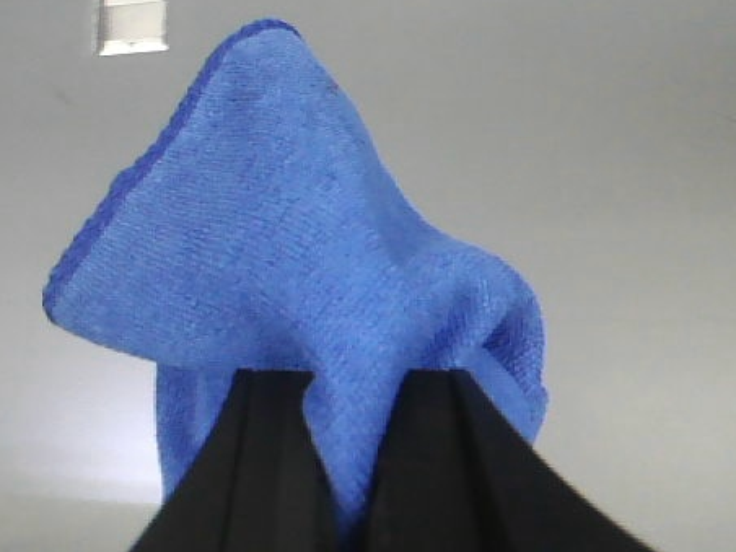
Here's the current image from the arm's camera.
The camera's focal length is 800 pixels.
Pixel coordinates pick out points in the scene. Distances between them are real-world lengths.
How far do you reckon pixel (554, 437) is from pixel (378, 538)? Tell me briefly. 1035 mm
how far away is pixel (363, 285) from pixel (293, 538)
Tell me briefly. Straight line: 41 mm.
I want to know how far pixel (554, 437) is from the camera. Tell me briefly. Depth: 1078 mm.
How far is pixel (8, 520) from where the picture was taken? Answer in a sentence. It's roughly 1093 mm from the lens.
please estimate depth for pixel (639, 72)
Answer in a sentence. The depth is 1207 mm.
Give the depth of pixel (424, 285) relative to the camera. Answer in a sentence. Pixel (424, 285) sits about 120 mm away.
